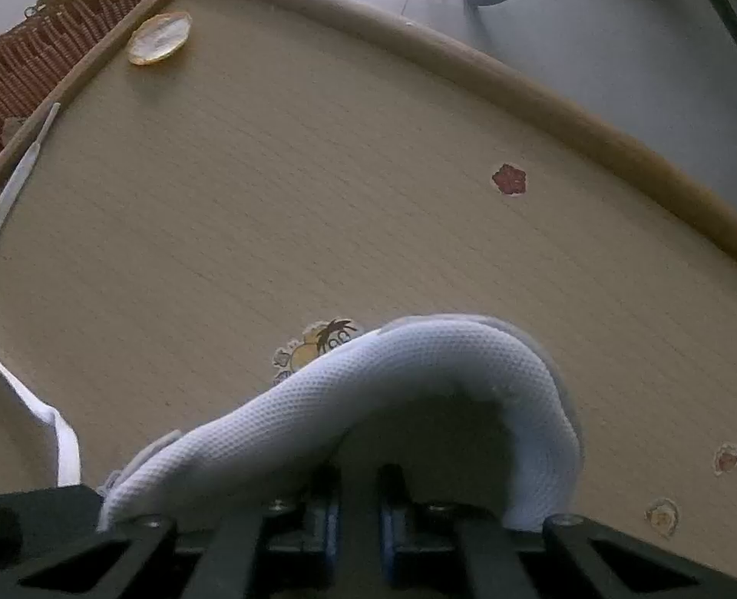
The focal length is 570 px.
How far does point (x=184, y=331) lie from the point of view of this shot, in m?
about 0.199 meters
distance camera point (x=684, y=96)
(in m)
about 0.728 meters
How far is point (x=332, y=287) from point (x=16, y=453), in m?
about 0.141 meters
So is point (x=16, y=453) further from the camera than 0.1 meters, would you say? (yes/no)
yes
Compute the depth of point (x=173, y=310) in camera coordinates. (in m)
about 0.202 meters
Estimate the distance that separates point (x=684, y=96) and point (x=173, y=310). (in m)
about 0.821 meters
